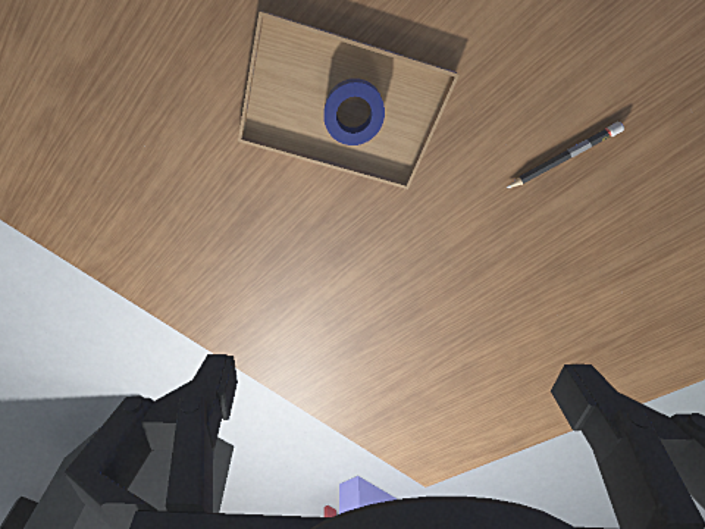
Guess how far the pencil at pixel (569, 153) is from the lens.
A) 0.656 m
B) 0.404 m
B) 0.404 m
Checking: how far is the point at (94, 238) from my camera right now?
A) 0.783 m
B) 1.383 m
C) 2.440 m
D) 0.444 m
D) 0.444 m
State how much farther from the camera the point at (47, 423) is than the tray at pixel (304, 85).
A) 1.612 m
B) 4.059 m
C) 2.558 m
A) 1.612 m
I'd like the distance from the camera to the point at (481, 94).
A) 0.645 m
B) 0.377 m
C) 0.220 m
B) 0.377 m
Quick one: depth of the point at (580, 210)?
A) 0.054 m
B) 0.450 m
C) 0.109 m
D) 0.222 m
B) 0.450 m
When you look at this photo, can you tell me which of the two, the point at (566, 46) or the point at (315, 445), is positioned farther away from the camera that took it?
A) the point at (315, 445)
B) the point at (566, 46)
A) the point at (315, 445)
